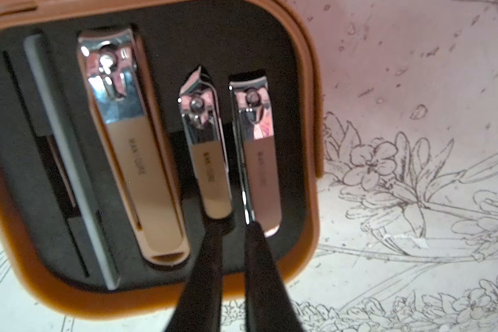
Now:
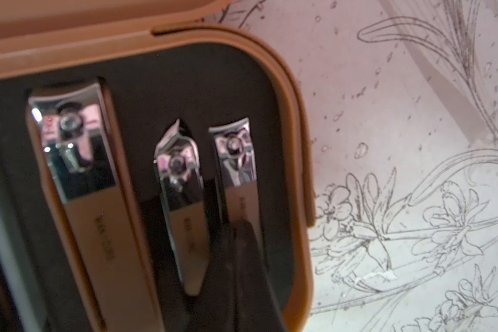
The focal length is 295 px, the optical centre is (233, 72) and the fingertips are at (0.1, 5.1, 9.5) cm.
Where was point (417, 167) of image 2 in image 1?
[479, 146]
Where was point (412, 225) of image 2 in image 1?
[459, 202]
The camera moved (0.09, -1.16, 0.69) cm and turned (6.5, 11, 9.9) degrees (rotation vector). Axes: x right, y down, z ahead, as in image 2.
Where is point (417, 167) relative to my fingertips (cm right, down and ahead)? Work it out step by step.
Match in image 1: (479, 146)
Lens distortion: small
Without the rotation = (479, 146) rotated by (-6.5, -11, -9.9) degrees = (410, 136)
Disparity in y = 136 − 167 = -31 px
Pixels from centre = 136 − 72 = 64 px
Depth = (focal length × move down − pixels from centre × move ahead) ÷ disparity = (295 × (-1.16) − 64 × 0.69) ÷ (-31) = (-342.2 − 44.16) ÷ (-31) = -386.36 ÷ (-31) = 12.5 cm
Right of the camera ≈ 7.8 cm
Down from the camera ≈ 3.8 cm
From the fingertips = (right, down, depth) − fingertips = (7.8, 3.8, 12.5) − (0.1, 5.1, 9.5) = (7.7, -1.3, 3.0) cm
Between the fingers? no
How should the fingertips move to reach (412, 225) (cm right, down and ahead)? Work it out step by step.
Match in image 1: (459, 202)
Lens distortion: small
Without the rotation = (459, 202) rotated by (-6.5, -11, -9.9) degrees = (407, 191)
Disparity in y = 191 − 225 = -34 px
Pixels from centre = 191 − 72 = 119 px
Depth = (focal length × move down − pixels from centre × move ahead) ÷ disparity = (295 × (-1.16) − 119 × 0.69) ÷ (-34) = (-342.2 − 82.11) ÷ (-34) = -424.31 ÷ (-34) = 12.5 cm
Right of the camera ≈ 7.6 cm
Down from the camera ≈ 6.0 cm
From the fingertips = (right, down, depth) − fingertips = (7.6, 6.0, 12.5) − (0.1, 5.1, 9.5) = (7.5, 0.9, 3.0) cm
Between the fingers? no
